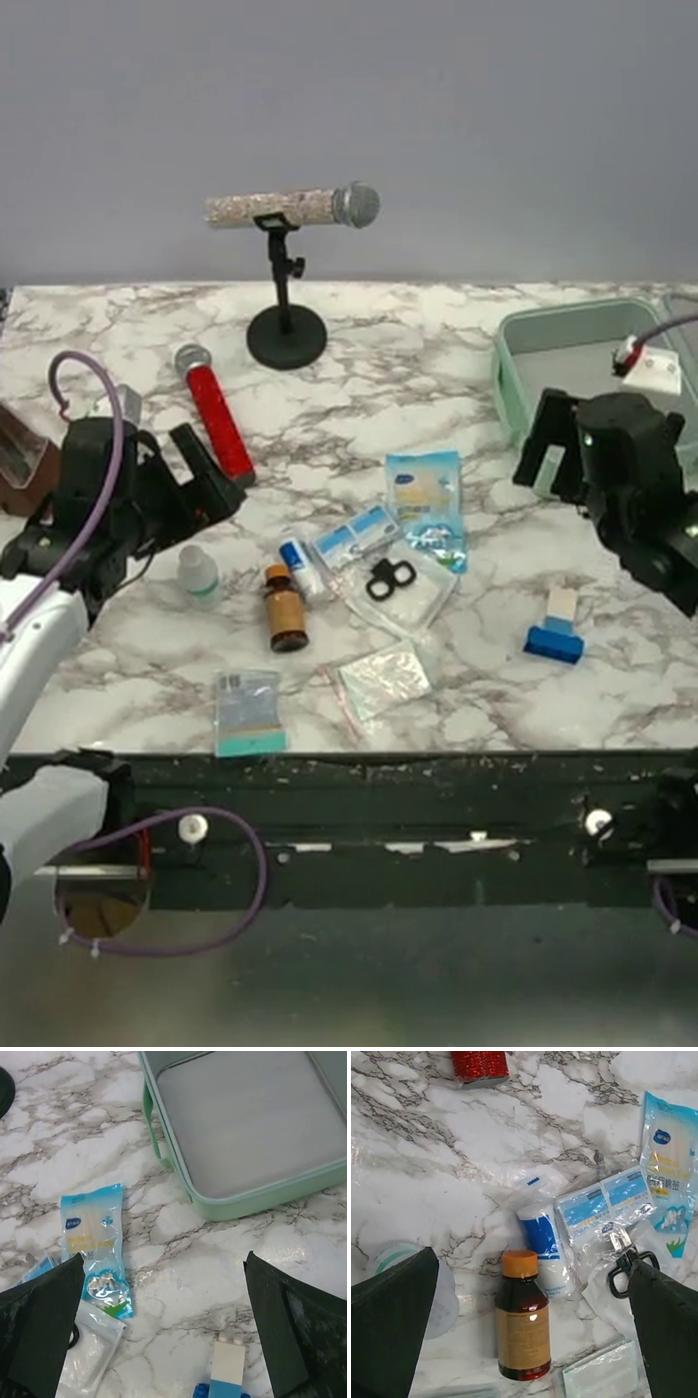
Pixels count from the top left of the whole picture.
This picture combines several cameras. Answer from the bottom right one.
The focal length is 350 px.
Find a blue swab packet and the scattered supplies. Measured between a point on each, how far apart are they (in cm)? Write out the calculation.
Blue swab packet: pixel (670, 1168), depth ≈ 37.8 cm
Scattered supplies: pixel (532, 1272), depth ≈ 27.8 cm
Gap in the image plane ≈ 17.7 cm
Depth gap = 37.8 - 27.8 = 10.0 cm
Distance = √(gap in the image plane² + depth gap²) = √(17.7² + 10.0²) = 20.3 cm
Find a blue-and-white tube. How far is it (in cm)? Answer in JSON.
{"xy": [547, 1238], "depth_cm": 28.9}
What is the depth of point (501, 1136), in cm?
29.0
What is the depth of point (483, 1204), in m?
0.29
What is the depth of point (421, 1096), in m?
0.26
